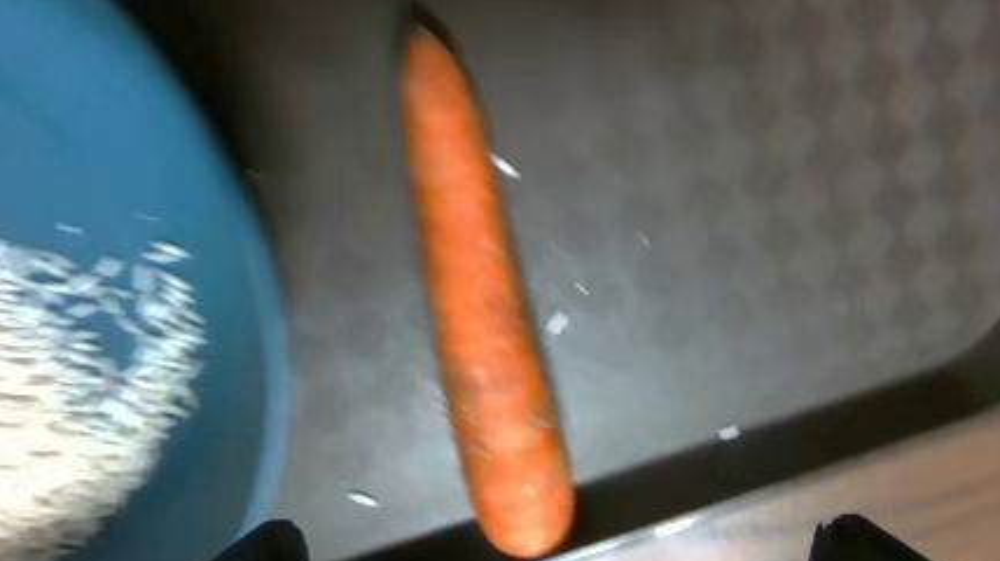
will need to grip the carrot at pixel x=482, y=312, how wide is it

2.3cm

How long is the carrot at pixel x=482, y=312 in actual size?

14.3cm

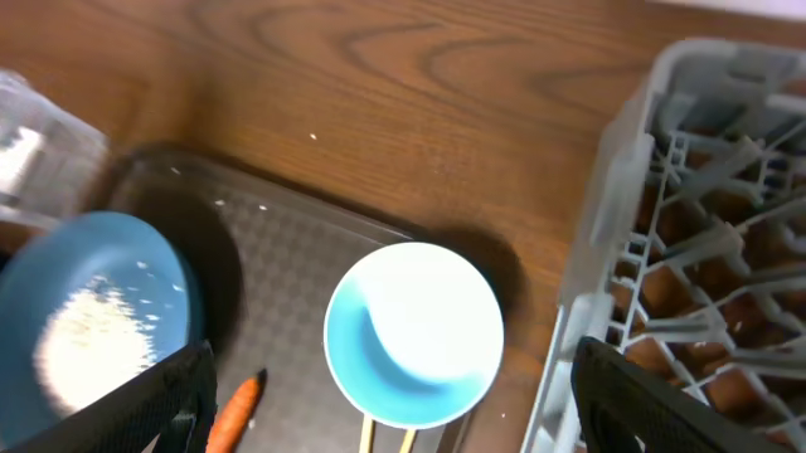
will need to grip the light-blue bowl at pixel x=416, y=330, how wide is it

11.9cm

